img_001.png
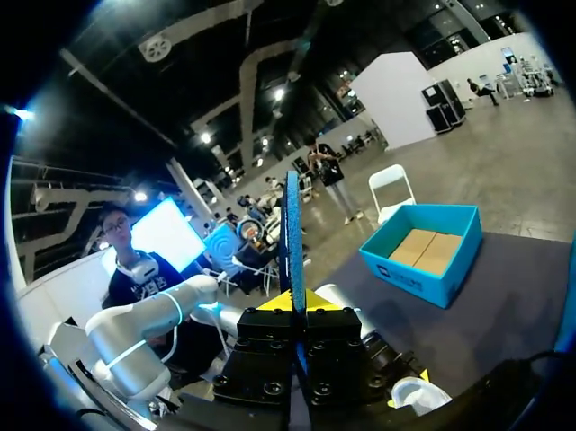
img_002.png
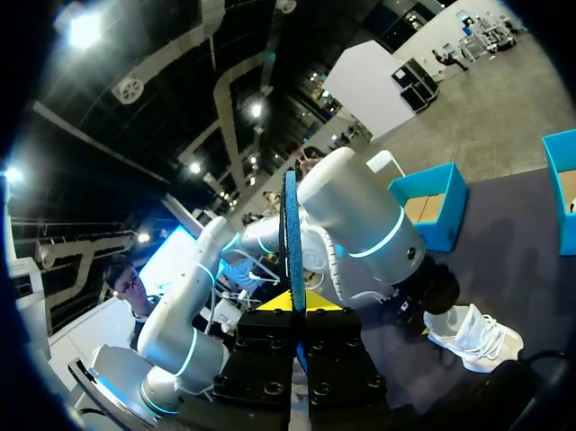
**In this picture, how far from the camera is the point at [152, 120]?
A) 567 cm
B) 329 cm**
B)

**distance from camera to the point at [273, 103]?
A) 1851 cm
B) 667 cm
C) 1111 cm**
B)

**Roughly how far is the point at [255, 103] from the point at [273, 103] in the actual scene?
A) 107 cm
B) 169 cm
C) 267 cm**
A)

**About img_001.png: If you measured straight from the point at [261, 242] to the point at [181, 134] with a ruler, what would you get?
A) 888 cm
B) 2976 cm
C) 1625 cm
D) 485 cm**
D)

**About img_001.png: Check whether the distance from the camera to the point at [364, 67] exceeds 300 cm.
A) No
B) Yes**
B)

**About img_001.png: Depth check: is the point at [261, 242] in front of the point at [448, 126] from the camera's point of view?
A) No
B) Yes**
B)

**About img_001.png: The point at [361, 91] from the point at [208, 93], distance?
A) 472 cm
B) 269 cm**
A)

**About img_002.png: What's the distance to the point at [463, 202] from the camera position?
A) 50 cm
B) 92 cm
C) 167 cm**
A)

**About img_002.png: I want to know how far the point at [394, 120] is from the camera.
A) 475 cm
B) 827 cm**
A)

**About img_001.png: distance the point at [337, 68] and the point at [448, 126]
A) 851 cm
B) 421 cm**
B)

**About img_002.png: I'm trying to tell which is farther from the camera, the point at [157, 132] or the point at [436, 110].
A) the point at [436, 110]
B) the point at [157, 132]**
B)

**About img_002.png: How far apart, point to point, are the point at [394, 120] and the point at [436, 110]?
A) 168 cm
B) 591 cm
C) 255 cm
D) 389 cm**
A)

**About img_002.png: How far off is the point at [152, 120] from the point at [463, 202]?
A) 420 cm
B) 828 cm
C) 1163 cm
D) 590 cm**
D)

